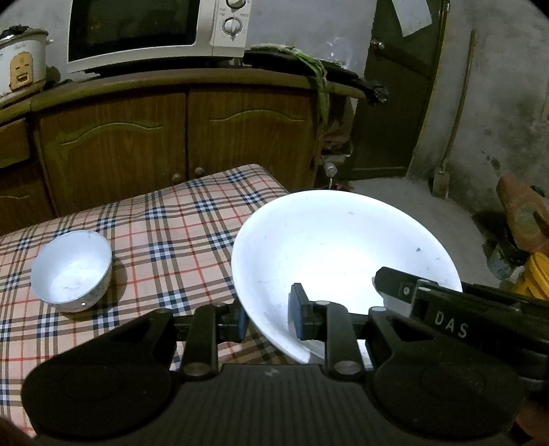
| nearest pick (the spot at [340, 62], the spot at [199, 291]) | The spot at [199, 291] |
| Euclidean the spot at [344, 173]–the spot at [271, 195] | 123.8 centimeters |
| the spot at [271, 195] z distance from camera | 54.0 centimeters |
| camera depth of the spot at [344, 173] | 163.4 centimeters |
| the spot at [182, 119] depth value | 52.4 centimeters |
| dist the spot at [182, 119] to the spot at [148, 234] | 29.2 centimeters |
